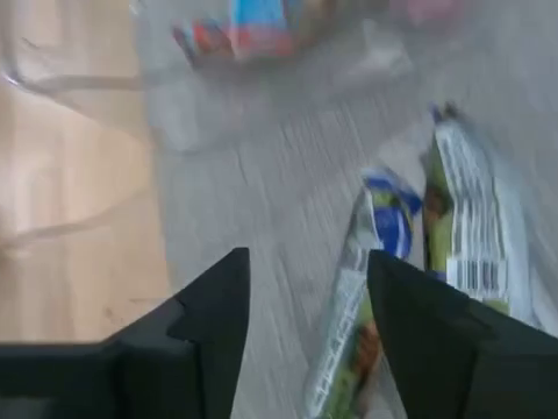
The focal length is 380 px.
<question>Which has the larger distance to the camera, the surface at column 180, row 272 or the granola bars located at column 435, row 251?</question>
<answer>The surface at column 180, row 272</answer>
<question>Which is at less depth: the surface at column 256, row 205 or the surface at column 327, row 369?</question>
<answer>The surface at column 327, row 369</answer>
<question>I'd like the distance from the camera to the surface at column 23, row 28.</question>
<answer>~37.8 centimeters</answer>
<question>which one closer to camera, the surface at column 306, row 324 or the surface at column 40, row 41?</question>
<answer>The surface at column 306, row 324</answer>
<question>i need the depth for the surface at column 257, row 174</question>
<answer>~24.8 centimeters</answer>
